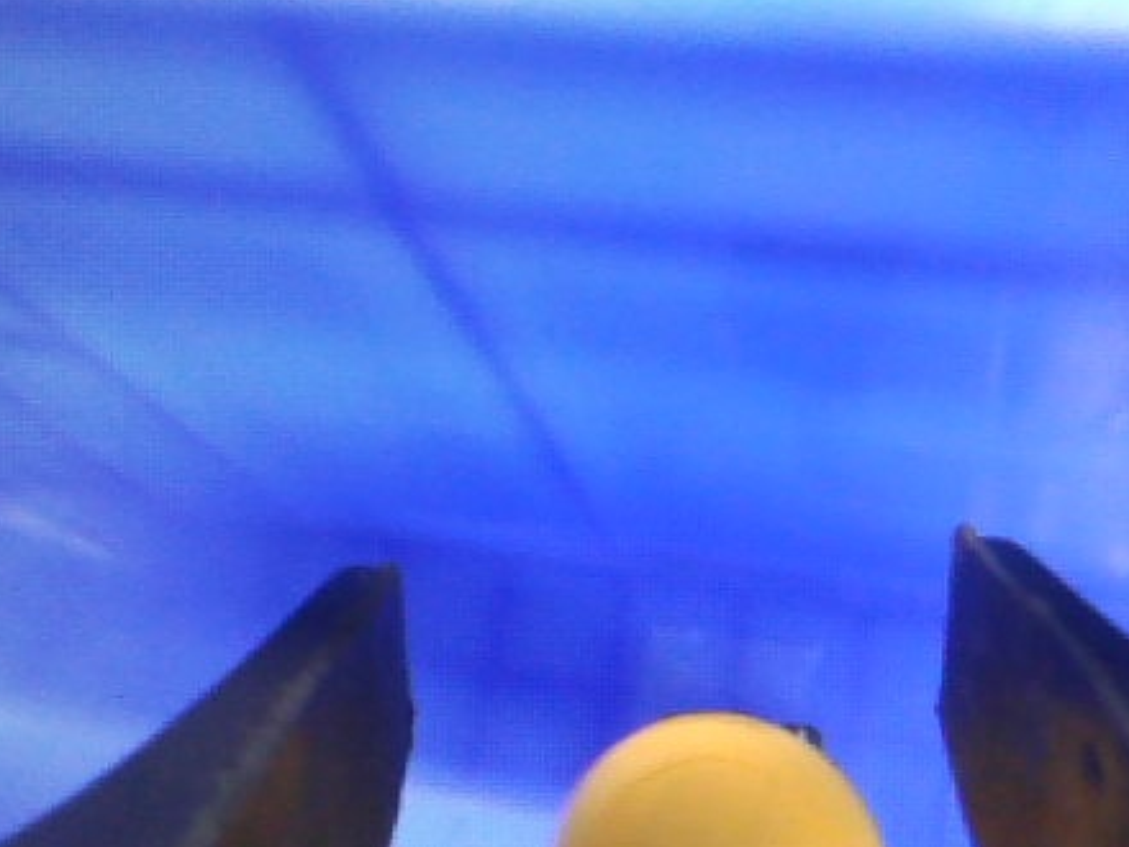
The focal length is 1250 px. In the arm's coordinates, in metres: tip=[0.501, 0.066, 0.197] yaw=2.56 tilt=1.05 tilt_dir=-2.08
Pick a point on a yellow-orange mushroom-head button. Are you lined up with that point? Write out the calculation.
Yellow-orange mushroom-head button: pixel (717, 832)
Spot straight below the gripper: (713, 771)
Offset right in the picture ≈ -0.001 m
Offset up in the picture ≈ -0.006 m
Picture right, in the arm's axes = (cos(yaw), sin(yaw)) = (cos(2.56), sin(2.56)) = (-0.836, 0.549)
Picture up, in the arm's axes = (-sin(yaw), cos(yaw)) = (-0.549, -0.836)
Move = offset right × picture right + offset up × picture up = -0.001 × (-0.836, 0.549) + (-0.006) × (-0.549, -0.836) = (0.004, 0.004) m
Target = tip + move = (0.501, 0.066) + (0.004, 0.004) = (0.505, 0.070) m
Distance to move = √(0.004² + 0.004²) = 0.006 m
Lined up (within 0.02 m)? 0.006 < 0.02, so yes
